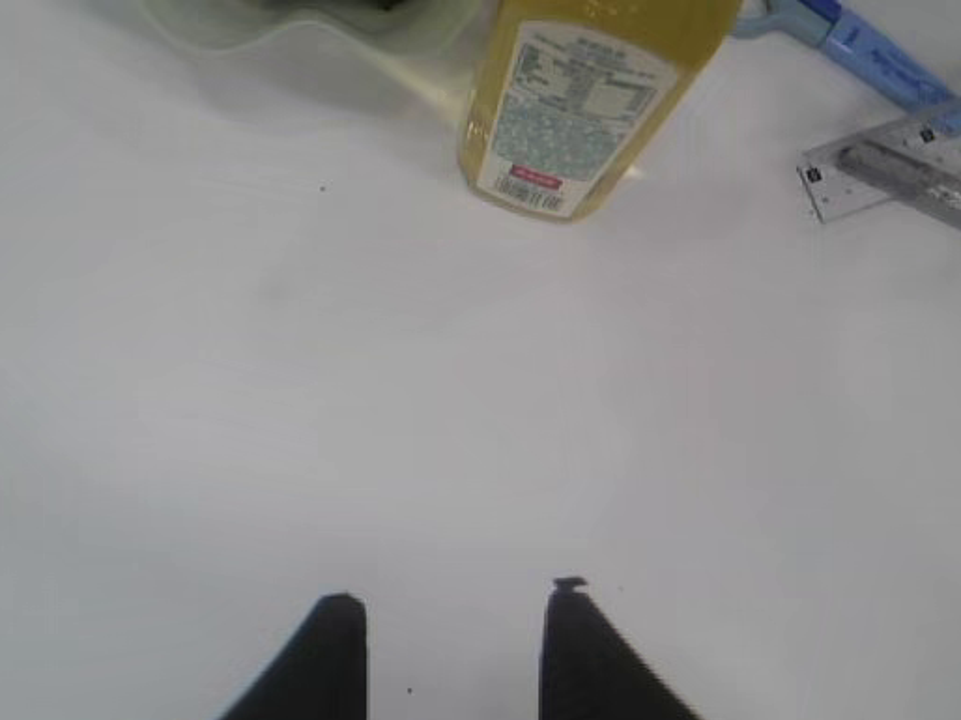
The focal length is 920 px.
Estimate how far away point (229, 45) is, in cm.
30.0
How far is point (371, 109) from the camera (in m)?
0.348
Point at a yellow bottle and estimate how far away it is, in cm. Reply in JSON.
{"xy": [580, 79], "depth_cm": 24.6}
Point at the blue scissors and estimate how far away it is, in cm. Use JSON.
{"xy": [862, 60], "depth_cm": 36.3}
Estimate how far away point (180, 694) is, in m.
0.319
